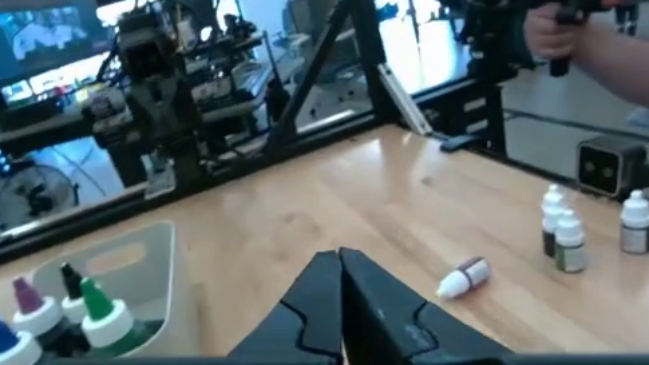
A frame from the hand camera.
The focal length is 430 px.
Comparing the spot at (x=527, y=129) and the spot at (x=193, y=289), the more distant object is the spot at (x=527, y=129).
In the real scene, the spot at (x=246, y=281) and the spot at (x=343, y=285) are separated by 369 millimetres, point to point.
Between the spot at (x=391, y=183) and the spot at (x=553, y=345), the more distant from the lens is the spot at (x=391, y=183).
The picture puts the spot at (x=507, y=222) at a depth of 417 millimetres.
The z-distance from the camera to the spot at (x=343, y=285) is 86 millimetres.
